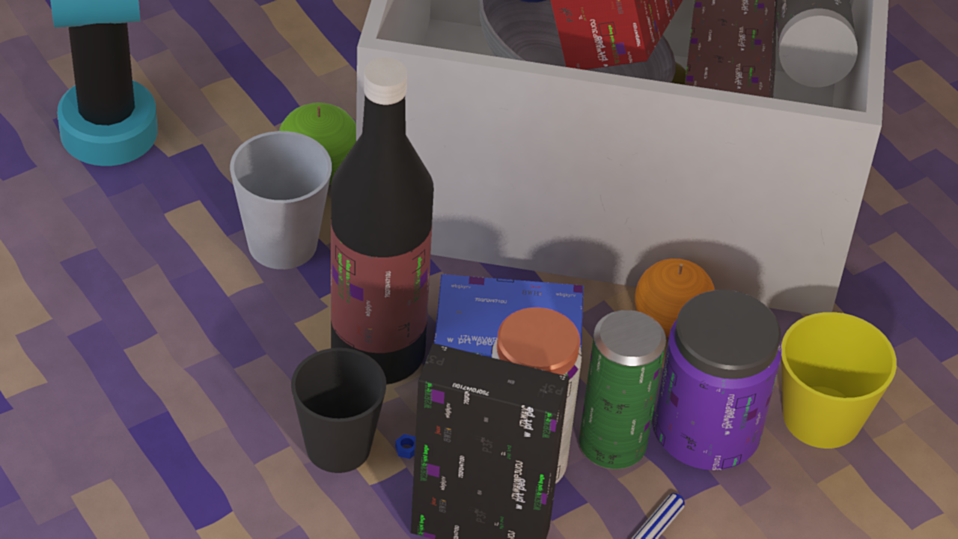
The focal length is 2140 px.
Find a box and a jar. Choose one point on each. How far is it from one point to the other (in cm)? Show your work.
Box: pixel (486, 447), depth ≈ 150.1 cm
Jar: pixel (718, 379), depth ≈ 157.6 cm
Offset across the image ≈ 17.6 cm
Depth offset = 157.6 − 150.1 = 7.5 cm
Total distance = √(offset across the image² + depth offset²) = √(17.6² + 7.5²) = 19.1 cm
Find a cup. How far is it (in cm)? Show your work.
Pixel: (833, 370)
Edge pixels: (838, 313), (838, 446)
Apparent size = 446 − 313 = 133 px
Real size ≈ 10.4 cm
Depth = focal length × real size / apparent size = 2140 × 10.4 / 133 = 167.3 cm
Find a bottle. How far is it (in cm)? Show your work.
Pixel: (382, 233)
Edge pixels: (331, 221), (432, 221)
Apparent size = 432 − 331 = 101 px
Real size ≈ 7.5 cm
Depth = focal length × real size / apparent size = 2140 × 7.5 / 101 = 158.9 cm
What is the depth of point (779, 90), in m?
1.947
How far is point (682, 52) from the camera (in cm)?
196.7
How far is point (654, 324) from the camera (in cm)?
157.6
